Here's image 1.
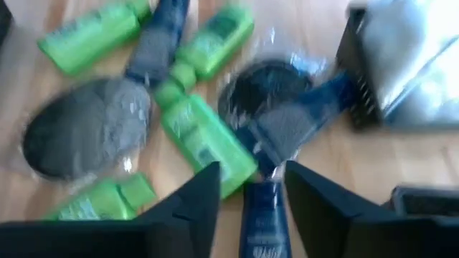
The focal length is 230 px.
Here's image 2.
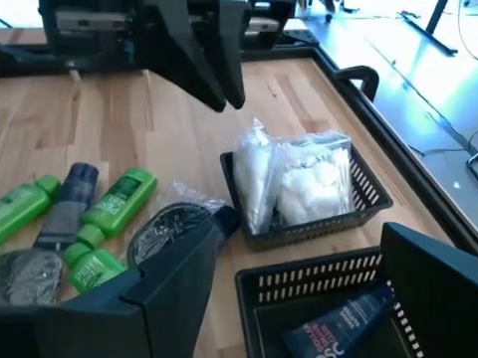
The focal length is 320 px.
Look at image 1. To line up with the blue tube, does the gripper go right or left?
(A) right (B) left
B
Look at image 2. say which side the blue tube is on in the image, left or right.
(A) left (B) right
B
